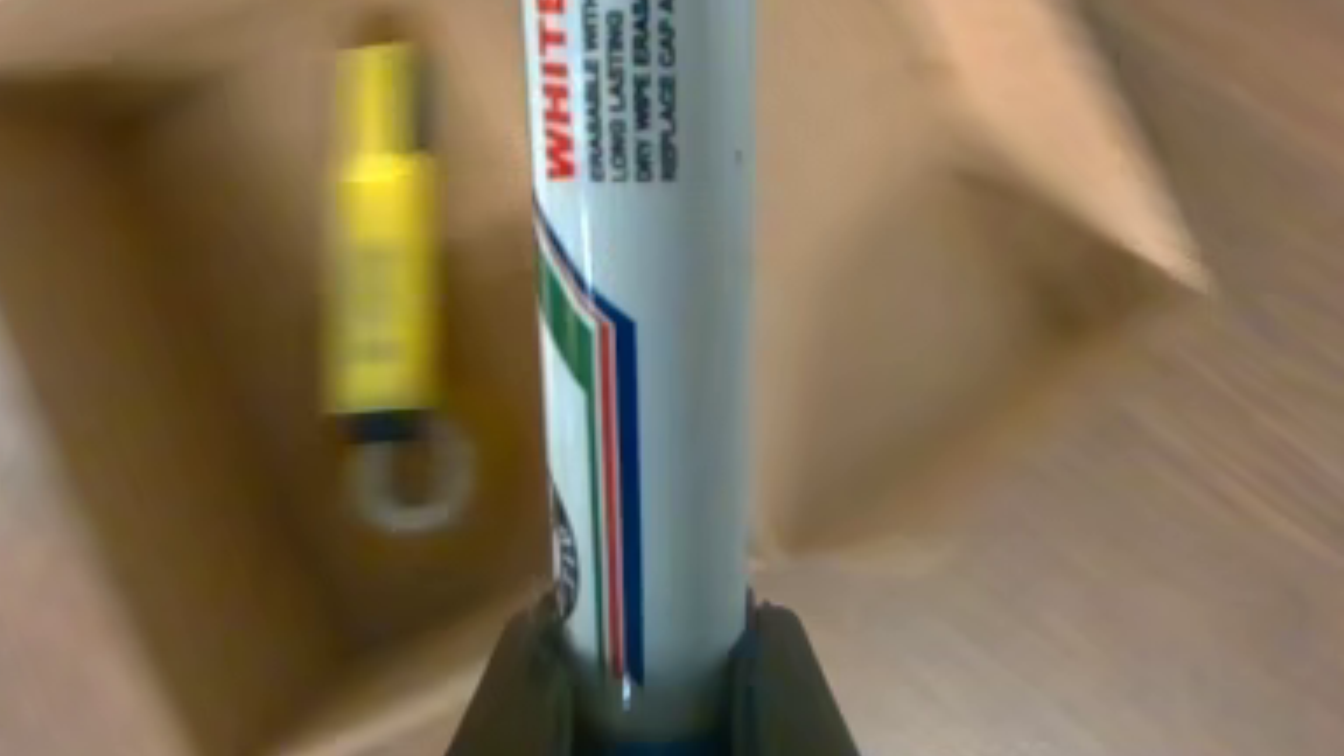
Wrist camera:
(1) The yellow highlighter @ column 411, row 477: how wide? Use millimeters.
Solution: Looks like 31 mm.
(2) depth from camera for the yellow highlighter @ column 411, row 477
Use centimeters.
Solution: The camera is 35.2 cm from the yellow highlighter @ column 411, row 477.
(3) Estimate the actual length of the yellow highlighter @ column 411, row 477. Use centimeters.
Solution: Best guess, 14.9 cm.
